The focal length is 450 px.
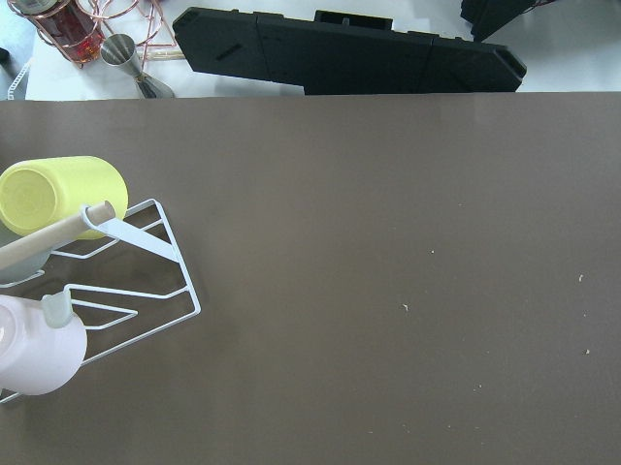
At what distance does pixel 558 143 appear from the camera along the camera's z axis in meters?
0.48

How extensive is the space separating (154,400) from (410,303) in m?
0.28

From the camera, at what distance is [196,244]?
48.2cm

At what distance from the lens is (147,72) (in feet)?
2.10

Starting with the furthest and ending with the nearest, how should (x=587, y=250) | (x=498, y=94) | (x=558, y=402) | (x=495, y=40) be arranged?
(x=495, y=40)
(x=498, y=94)
(x=587, y=250)
(x=558, y=402)

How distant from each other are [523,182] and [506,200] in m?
0.03

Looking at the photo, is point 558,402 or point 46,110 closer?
point 558,402

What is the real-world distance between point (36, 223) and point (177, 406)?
225mm

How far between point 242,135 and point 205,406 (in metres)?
0.29

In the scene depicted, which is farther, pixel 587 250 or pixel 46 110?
pixel 46 110

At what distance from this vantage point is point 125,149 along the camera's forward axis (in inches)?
20.08

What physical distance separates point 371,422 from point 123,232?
0.940 ft

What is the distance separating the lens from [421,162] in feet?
1.59

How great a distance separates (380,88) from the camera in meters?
0.55

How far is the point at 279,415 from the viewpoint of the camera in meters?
0.44

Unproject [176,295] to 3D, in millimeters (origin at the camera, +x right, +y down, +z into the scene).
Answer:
(-141, 64, 471)

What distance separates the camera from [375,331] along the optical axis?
0.45 meters

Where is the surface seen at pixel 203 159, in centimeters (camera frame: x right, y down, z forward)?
(-12.0, -8.4, 50.2)

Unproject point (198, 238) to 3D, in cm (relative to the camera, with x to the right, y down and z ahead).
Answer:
(-12.1, 0.4, 48.4)

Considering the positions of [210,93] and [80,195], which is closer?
[80,195]

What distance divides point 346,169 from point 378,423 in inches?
10.29

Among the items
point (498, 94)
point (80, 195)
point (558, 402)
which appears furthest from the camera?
point (498, 94)

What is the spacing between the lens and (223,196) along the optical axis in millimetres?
492
